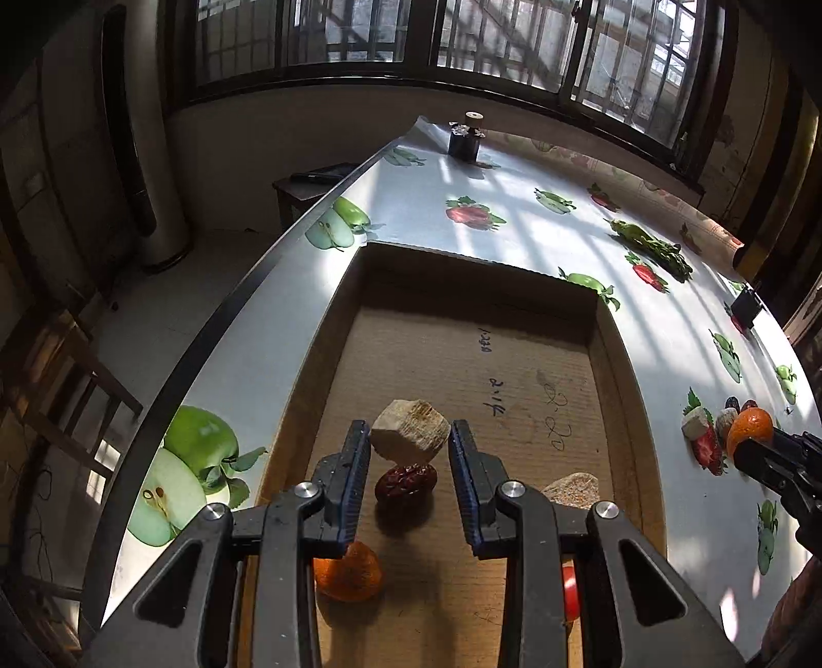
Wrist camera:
[request] please estimate depth for the red date seen at (x=404, y=485)
Roughly is fine.
[reply] The red date seen at (x=404, y=485) sits about 0.14 m away.
[request] Does the pale chunk seen at (x=409, y=431) measure less than 0.01 m from side to side? True or false?
[reply] false
[request] Tell me the distance between the pale chunk seen at (x=409, y=431) and the red date seen at (x=404, y=485). Roughly is fine.
[reply] Estimated: 0.05 m.
[request] How far does the pale chunk seen at (x=409, y=431) lie from the point of view of this shot? Roughly is fine.
[reply] 0.11 m from the camera.
